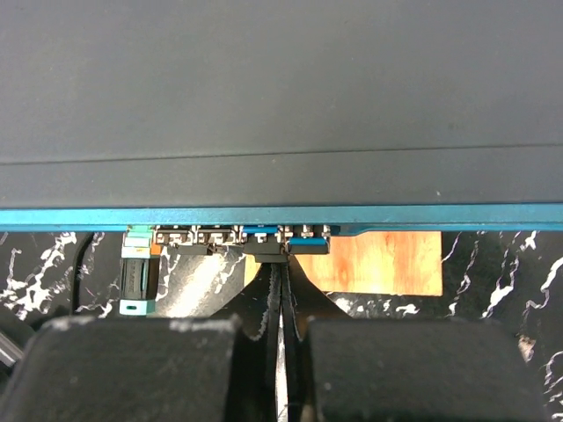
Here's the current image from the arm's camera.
Is the spot at (355,57) in excess of 8 centimetres from the lens? Answer yes or no. -> yes
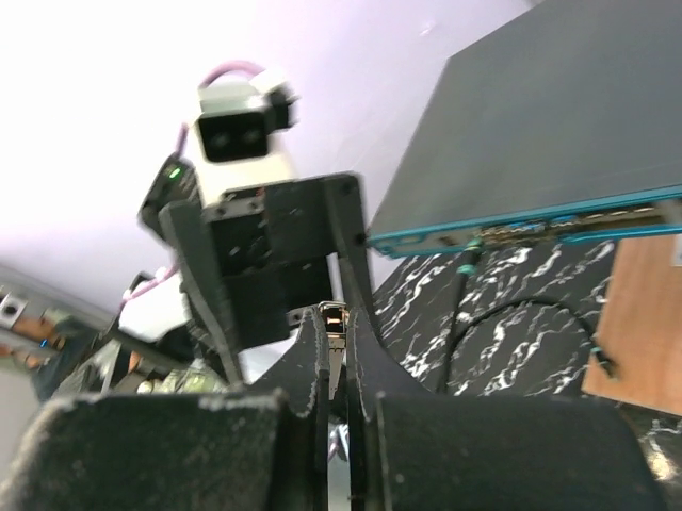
Is the spot at (377,99) in excess of 43 centimetres from the lens? Answer yes or no. -> yes
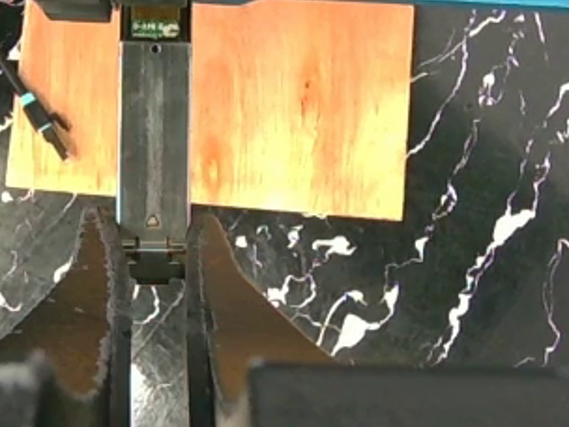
Is the spot at (431,268) in excess of 80 centimetres from the lens? Answer yes or no. -> no
